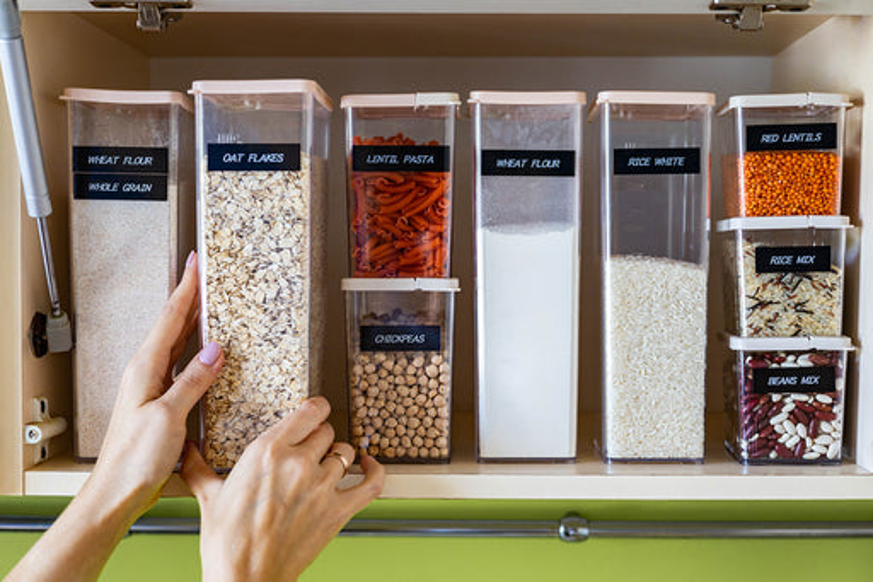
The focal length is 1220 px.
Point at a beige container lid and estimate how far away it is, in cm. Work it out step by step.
Position in the image: (261, 87)
Endpoints: (191, 86), (331, 99)
Size in pixels = sqrt((331 - 191)**2 + (99 - 86)**2) = 141 px
Physical size ~ 10.5 cm
Distance = focal length * physical size / size in pixels = 1220 * 10.5 / 141 = 90.9 cm
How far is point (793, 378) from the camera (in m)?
0.95
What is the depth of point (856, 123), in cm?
95.6
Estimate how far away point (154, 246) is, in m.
0.94
